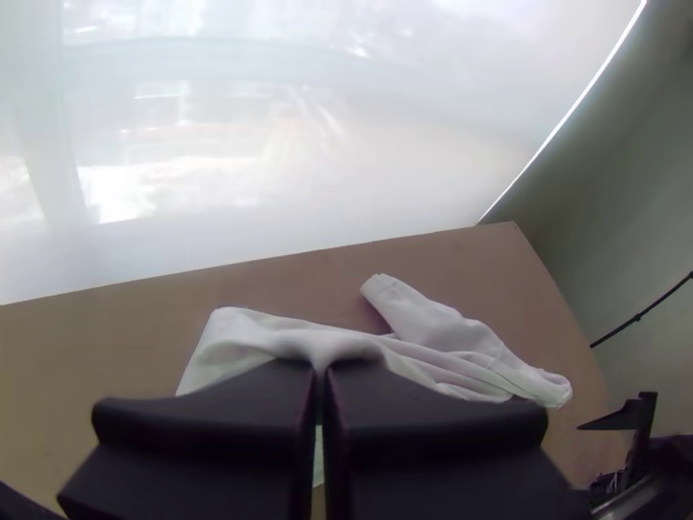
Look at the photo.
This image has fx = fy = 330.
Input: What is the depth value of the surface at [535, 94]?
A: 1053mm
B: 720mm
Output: B
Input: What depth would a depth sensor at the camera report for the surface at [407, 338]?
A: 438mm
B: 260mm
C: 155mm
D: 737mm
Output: A
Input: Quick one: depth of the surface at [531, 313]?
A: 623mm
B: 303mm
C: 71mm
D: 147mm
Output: A
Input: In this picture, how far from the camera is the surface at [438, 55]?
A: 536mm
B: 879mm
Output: A
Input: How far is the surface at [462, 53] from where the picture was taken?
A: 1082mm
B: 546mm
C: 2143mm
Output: B
